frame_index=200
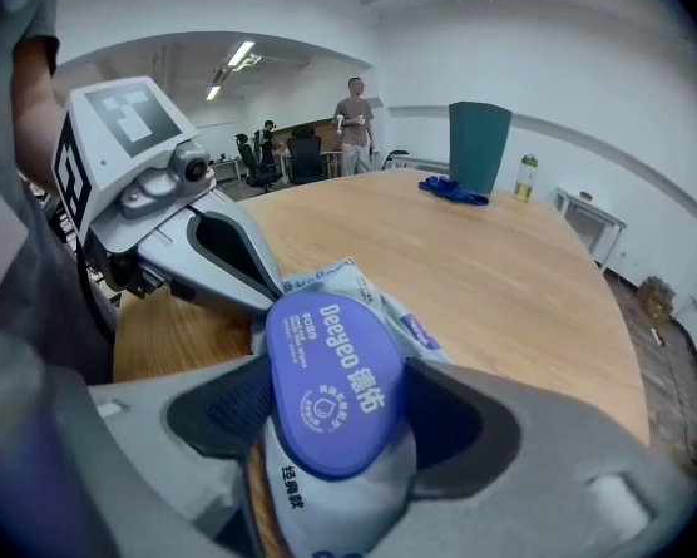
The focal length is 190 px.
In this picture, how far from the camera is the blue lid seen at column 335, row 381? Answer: 104 millimeters
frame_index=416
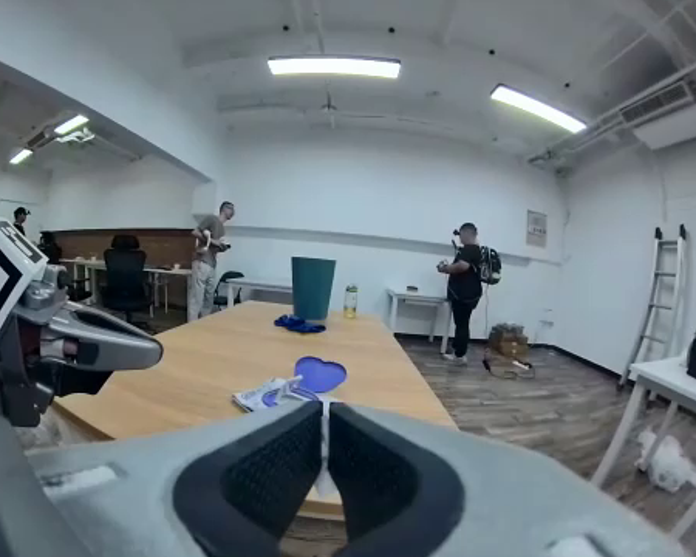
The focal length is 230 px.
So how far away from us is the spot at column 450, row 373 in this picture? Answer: 2258 millimeters
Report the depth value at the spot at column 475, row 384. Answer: 2029 millimeters
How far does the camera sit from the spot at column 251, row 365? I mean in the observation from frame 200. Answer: 75 millimeters
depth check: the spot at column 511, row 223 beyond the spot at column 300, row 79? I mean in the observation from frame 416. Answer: Yep
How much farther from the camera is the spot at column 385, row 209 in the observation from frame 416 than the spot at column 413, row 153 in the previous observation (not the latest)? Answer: 741 millimeters
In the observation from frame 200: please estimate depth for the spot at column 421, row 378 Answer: 76 millimeters
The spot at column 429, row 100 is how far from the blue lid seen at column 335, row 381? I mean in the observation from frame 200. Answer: 3216 millimeters
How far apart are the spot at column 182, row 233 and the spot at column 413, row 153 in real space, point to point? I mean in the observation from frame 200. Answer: 3237 millimeters
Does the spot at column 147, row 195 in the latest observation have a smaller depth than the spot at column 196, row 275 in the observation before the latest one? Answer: Nope
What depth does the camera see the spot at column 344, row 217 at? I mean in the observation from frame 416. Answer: 3210 millimeters
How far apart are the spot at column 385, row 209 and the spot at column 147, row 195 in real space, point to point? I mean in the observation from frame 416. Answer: 3940 millimeters
